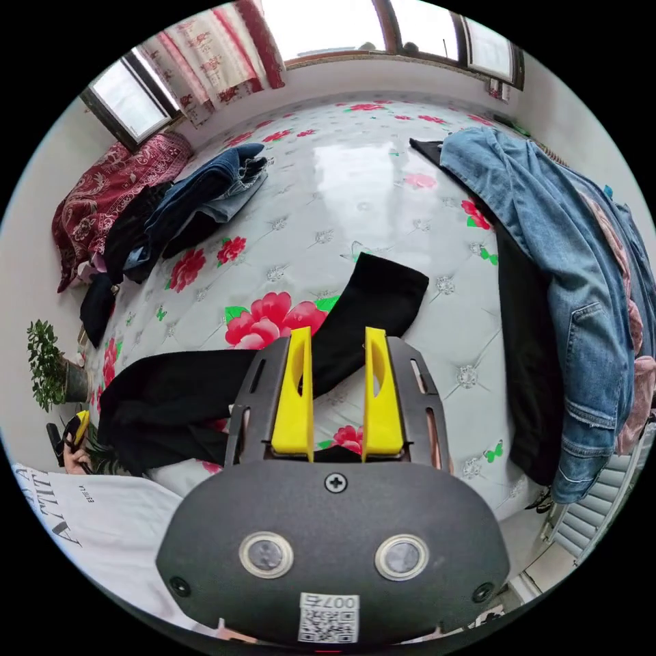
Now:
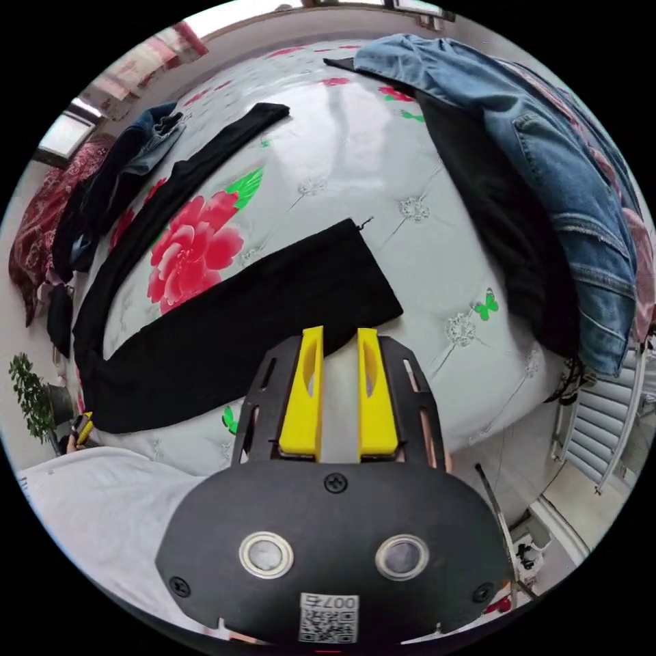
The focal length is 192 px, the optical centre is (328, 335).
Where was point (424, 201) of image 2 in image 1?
[476, 368]
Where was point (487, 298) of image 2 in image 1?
[497, 447]
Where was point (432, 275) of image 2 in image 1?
[463, 432]
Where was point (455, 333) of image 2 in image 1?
[466, 471]
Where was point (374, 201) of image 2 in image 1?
[440, 365]
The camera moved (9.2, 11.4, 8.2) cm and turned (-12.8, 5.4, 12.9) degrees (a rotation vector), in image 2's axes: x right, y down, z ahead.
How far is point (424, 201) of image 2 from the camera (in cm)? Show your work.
Match in image 1: (476, 368)
Lens distortion: too large to triangulate
Depth ≈ 19.5 cm
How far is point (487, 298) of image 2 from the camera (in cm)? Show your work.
Match in image 1: (497, 447)
Lens distortion: too large to triangulate
Depth ≈ 18.7 cm
